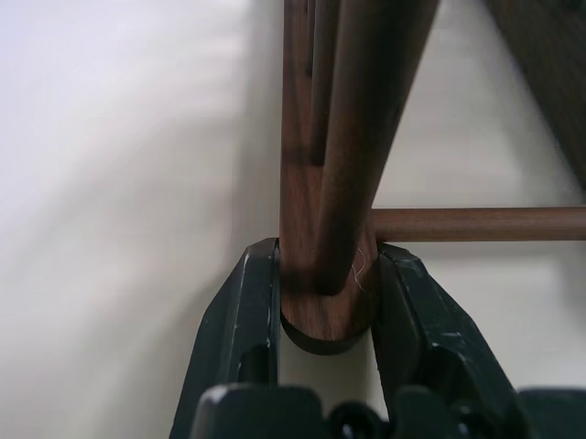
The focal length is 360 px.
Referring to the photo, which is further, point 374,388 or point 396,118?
point 374,388

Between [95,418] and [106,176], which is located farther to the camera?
[106,176]

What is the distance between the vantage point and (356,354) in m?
0.09

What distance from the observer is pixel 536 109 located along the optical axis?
0.15 meters

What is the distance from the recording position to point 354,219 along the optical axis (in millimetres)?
64

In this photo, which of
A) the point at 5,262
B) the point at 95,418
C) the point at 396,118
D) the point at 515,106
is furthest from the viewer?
the point at 515,106

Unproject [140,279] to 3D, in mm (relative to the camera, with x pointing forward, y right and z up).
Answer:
(108, -46, -17)

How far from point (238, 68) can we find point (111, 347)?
0.12 meters

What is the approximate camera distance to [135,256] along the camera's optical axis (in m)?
0.11

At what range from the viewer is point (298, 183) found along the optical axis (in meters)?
0.10

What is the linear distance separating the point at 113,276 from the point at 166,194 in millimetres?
32

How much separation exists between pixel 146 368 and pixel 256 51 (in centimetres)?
13.8

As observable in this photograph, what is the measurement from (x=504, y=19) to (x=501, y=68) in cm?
3.2

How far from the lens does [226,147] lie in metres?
0.14

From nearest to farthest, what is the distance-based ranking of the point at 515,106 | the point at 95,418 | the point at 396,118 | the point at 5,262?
the point at 396,118 → the point at 95,418 → the point at 5,262 → the point at 515,106

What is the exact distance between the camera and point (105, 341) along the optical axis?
98mm

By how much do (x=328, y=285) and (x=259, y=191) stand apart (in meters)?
0.05

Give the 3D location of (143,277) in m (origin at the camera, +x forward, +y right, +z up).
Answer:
(0.108, -0.045, -0.017)

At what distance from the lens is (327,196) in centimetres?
6.3

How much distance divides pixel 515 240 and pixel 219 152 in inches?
4.02

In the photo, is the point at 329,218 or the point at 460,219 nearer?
the point at 329,218

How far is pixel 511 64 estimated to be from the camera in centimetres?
16.2

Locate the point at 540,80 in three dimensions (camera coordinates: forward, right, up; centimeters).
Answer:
(15.0, 10.4, 6.0)
